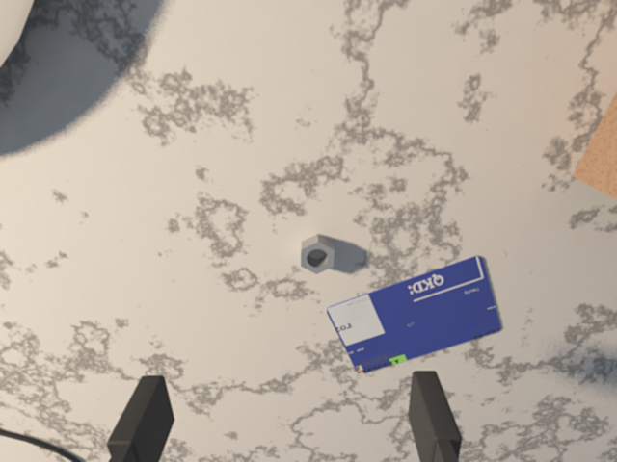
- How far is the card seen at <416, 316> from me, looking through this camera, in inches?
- Approximately 8.5 inches.
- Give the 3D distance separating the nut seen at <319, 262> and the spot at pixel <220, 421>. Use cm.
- approx 13.7 centimeters
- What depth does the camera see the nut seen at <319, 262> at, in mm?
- Somewhere near 196 millimeters.
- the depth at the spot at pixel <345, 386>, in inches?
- Maybe 9.5 inches.
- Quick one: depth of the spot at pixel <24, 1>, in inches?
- The spot at pixel <24, 1> sits about 5.2 inches away.
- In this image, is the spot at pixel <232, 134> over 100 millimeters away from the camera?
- Yes
